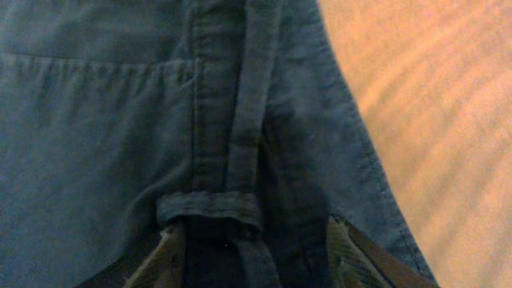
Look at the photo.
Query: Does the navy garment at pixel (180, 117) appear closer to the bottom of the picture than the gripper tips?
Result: No
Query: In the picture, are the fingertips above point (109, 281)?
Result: Yes
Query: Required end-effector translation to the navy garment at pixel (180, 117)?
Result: Left by 3.1 cm, up by 3.6 cm, forward by 3.1 cm
